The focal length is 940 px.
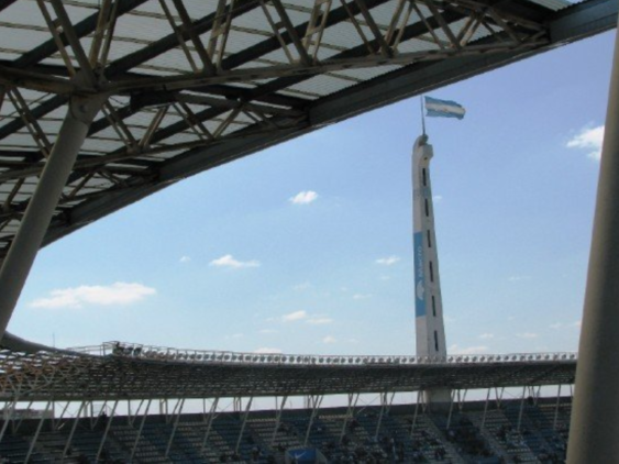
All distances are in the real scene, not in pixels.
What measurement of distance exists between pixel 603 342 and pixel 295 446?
63.4 metres

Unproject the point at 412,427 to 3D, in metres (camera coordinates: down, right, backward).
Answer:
(15.44, 8.18, -74.33)

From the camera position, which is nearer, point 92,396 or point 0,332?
point 0,332

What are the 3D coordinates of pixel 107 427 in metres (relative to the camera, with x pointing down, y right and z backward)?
(11.77, -12.20, -56.78)

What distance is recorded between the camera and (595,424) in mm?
5331

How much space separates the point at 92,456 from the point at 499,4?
45719 millimetres

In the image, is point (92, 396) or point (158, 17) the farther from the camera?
point (92, 396)

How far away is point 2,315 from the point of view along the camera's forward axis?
14204 mm

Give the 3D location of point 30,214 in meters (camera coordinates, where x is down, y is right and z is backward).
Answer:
(-0.27, -4.41, -14.87)

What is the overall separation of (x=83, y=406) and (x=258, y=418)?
17.0m

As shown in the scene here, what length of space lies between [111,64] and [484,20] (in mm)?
7380

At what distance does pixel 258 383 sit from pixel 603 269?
58.7 m

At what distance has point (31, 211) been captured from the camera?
48.9ft

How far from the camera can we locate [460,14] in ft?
57.8

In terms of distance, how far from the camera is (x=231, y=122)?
2199 centimetres

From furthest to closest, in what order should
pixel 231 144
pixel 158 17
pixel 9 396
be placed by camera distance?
1. pixel 9 396
2. pixel 231 144
3. pixel 158 17

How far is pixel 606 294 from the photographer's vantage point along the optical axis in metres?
5.48

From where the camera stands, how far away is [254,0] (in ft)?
49.6

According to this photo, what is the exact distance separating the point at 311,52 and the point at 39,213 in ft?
24.2

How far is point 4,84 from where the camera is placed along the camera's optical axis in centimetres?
1686

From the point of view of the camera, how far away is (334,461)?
65429 millimetres

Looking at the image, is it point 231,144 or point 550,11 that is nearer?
point 550,11

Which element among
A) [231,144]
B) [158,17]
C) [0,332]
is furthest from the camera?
[231,144]
